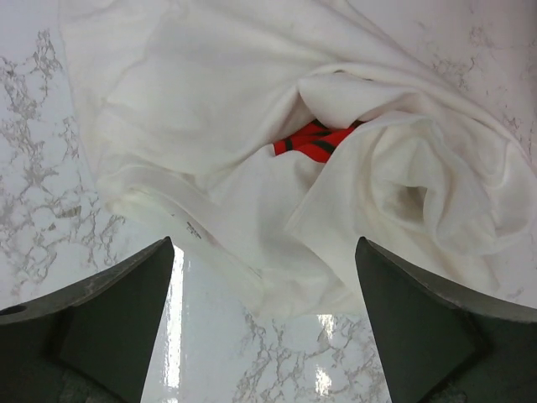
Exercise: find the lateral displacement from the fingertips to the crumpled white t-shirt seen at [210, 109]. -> left: 5.1 cm
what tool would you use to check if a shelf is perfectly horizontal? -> a spirit level
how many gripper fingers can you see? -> there are two gripper fingers in view.
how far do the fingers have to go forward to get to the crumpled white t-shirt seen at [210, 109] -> around 19.0 cm
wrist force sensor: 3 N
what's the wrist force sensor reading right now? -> 3 N
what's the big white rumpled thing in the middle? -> it's a crumpled piece of cloth, possibly a garment.
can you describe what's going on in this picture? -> a crumpled piece of white fabric, possibly a garment, is lying on a shiny white surface with grey marble-like veins. a bit of red with black markings shows between the folds, and dark gripper fingers reach in from the bottom corners.
